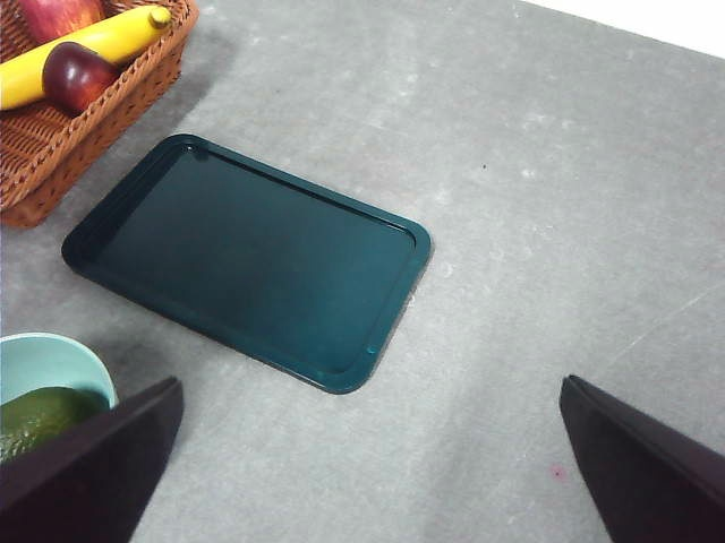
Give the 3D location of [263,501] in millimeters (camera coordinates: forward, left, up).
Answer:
(323, 68, -146)

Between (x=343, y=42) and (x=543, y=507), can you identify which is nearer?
(x=543, y=507)

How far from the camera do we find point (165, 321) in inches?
15.15

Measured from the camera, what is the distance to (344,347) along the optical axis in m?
0.376

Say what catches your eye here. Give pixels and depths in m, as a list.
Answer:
- avocado (41, 420): 0.294 m
- bowl (45, 359): 0.333 m

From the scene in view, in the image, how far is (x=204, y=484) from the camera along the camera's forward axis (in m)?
0.327

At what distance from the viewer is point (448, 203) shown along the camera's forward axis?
460mm

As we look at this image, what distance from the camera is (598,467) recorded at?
0.344ft

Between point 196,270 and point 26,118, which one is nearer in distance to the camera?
point 196,270

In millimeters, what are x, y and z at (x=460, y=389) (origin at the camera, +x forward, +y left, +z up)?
(368, -64, -86)

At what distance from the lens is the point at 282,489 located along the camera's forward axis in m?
0.327

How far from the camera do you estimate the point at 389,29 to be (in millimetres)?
596

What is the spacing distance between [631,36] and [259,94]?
0.442 m

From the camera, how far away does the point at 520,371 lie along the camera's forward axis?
377 millimetres

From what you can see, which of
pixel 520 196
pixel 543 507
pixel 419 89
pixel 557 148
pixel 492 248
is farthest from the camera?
pixel 419 89

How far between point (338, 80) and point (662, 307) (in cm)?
37.8

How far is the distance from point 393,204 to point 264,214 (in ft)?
0.373

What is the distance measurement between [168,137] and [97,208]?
101 mm
